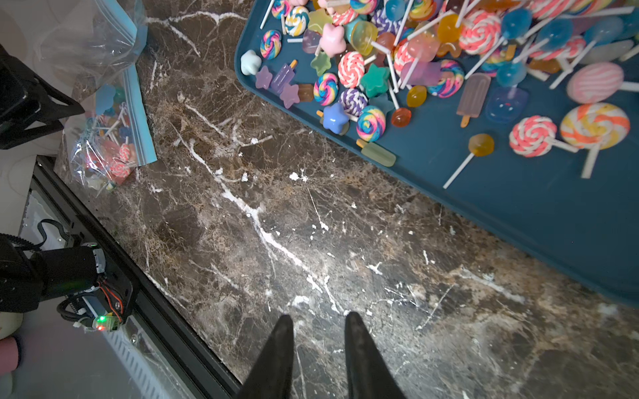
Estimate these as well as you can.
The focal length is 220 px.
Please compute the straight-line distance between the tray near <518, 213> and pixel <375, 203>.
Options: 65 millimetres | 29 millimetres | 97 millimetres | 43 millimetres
97 millimetres
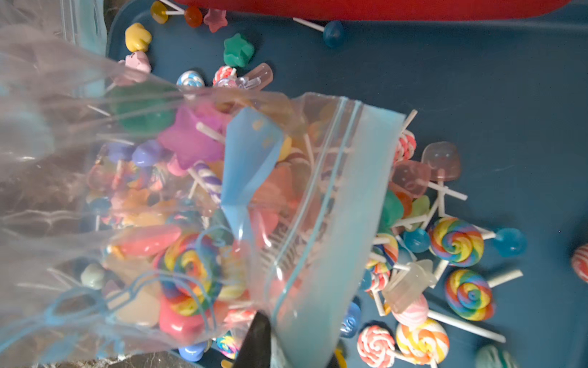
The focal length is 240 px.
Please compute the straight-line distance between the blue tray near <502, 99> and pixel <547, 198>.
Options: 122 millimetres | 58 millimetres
58 millimetres
